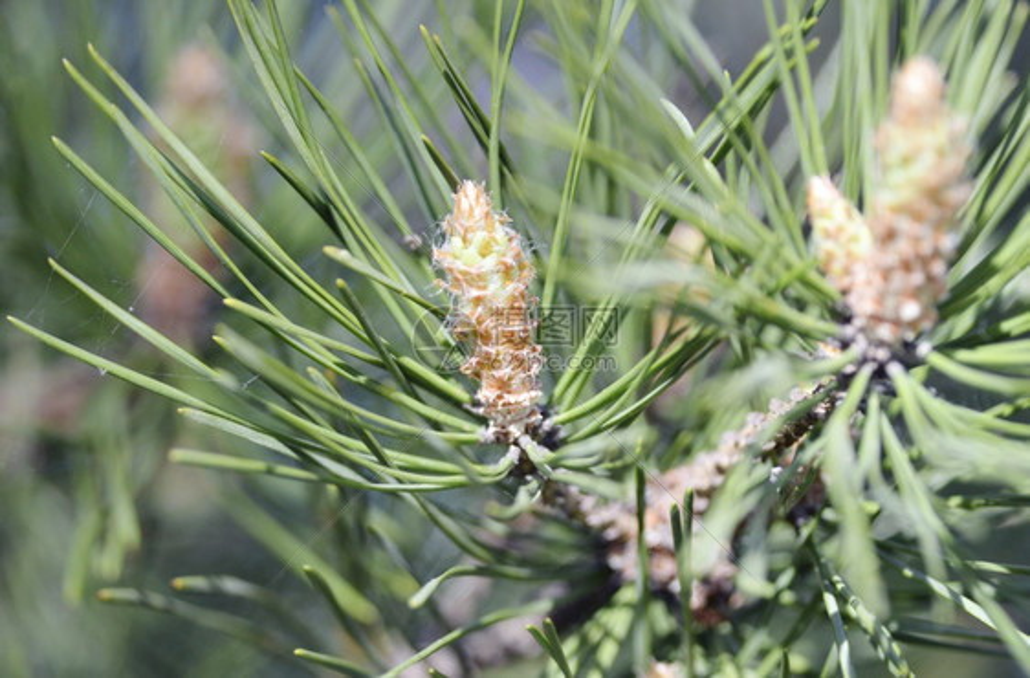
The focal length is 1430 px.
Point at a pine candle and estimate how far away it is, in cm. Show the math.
Position in the image: (897, 215)
Edge pixels: (871, 339), (930, 61)
Size in the image = √((930 − 871)² + (339 − 61)²) = 284 px
True size ≈ 4.1 cm
Distance from the camera = focal length × true size ÷ size in the image = 1430 × 4.1 ÷ 284 = 20.6 cm
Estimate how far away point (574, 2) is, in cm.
23.8
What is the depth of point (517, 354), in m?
0.25
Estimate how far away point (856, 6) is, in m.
0.23
